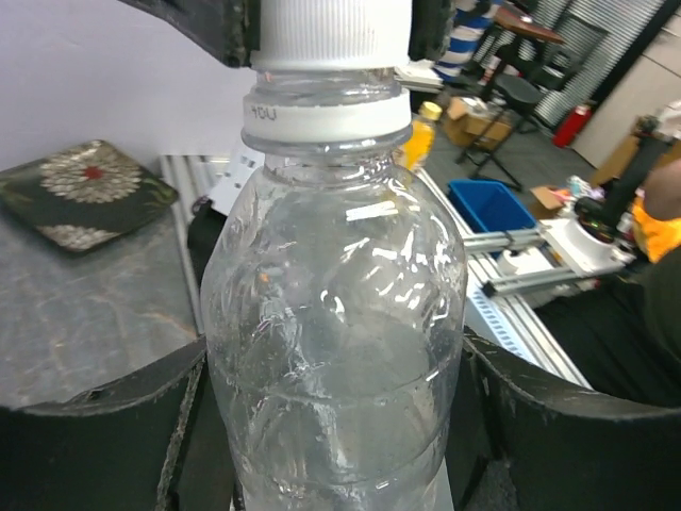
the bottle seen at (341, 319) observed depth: 8 centimetres
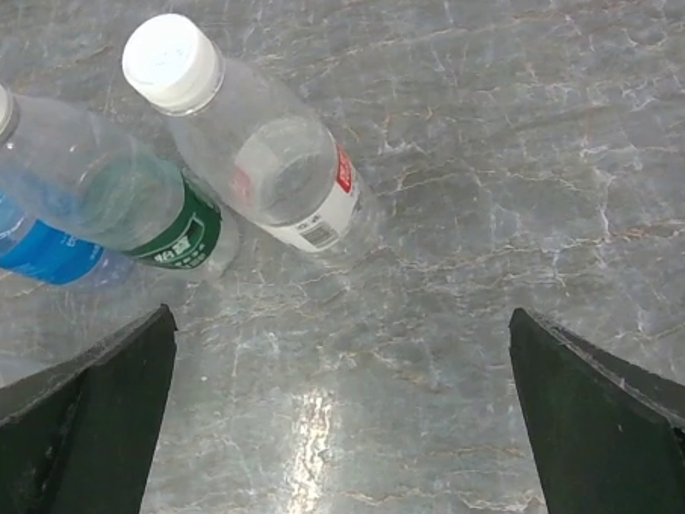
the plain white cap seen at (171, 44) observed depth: 21 centimetres
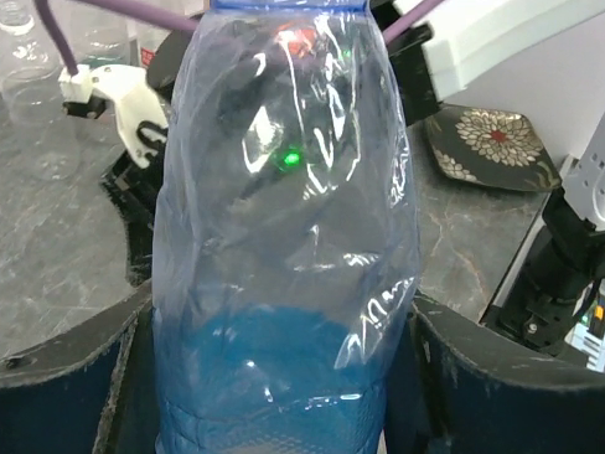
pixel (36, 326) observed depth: 46 centimetres
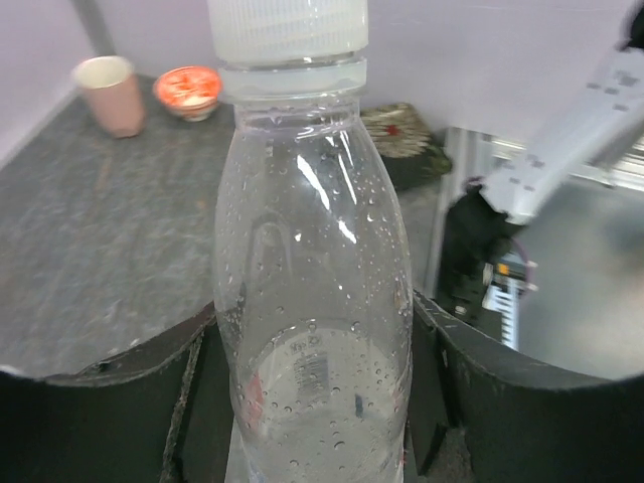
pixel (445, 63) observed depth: 67 centimetres
